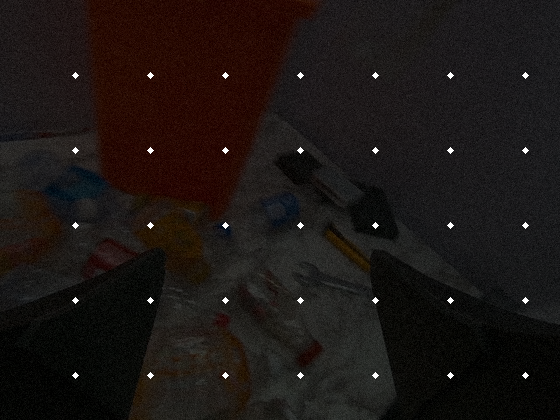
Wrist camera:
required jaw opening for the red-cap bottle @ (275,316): 6 cm
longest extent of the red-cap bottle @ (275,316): 16 cm
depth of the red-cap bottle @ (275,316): 48 cm
